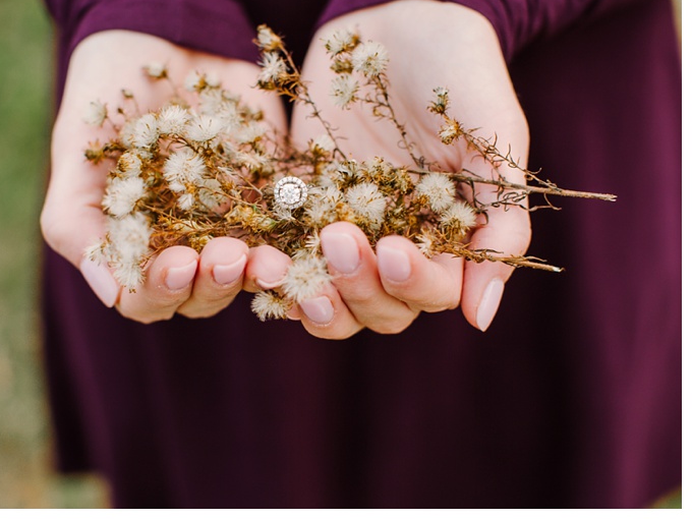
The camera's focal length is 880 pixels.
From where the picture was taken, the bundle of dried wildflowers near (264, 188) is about 12.3in away.
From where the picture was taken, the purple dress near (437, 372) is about 16.4in away.
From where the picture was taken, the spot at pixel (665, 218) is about 16.3in away.
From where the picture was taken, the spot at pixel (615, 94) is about 15.2in away.
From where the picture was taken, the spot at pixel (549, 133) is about 14.8in away.
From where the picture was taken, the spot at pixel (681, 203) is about 17.0in away.
